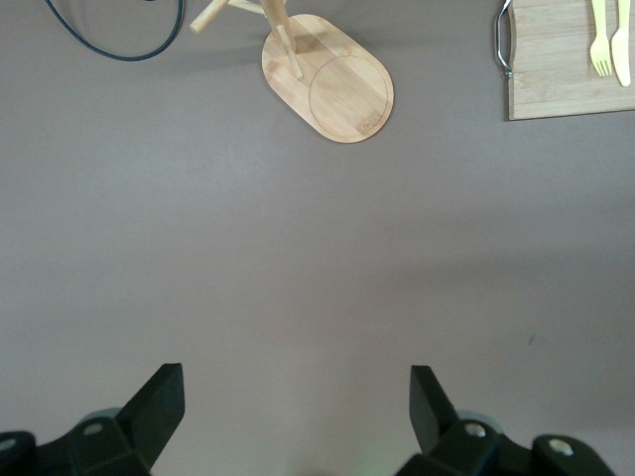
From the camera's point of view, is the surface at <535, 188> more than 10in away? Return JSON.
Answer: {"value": true}
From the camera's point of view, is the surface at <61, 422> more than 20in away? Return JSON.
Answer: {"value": true}
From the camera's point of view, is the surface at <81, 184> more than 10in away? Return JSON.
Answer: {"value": true}
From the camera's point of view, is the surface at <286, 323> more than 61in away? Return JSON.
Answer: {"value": false}
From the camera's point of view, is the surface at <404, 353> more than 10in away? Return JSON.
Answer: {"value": true}
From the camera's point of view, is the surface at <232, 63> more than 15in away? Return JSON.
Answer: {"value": true}
